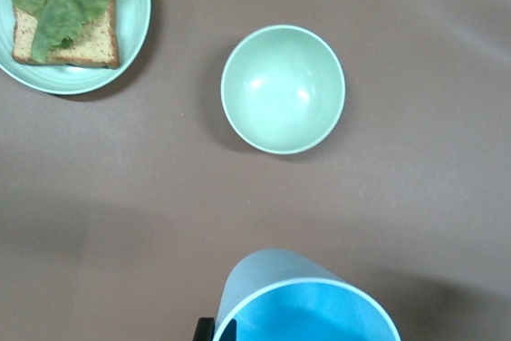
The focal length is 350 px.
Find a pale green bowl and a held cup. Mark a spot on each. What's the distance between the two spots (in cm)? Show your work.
Pale green bowl: at (283, 87), depth: about 42.0 cm
Held cup: at (325, 333), depth: about 19.5 cm
Gap across the image: about 22.1 cm
Depth gap = 42.0 - 19.5 = 22.5 cm
Distance = sqrt(gap across the image^2 + depth gap^2) = sqrt(22.1^2 + 22.5^2) = 31.5 cm
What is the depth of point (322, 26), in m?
0.424
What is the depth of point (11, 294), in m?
0.453
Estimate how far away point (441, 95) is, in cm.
44.2
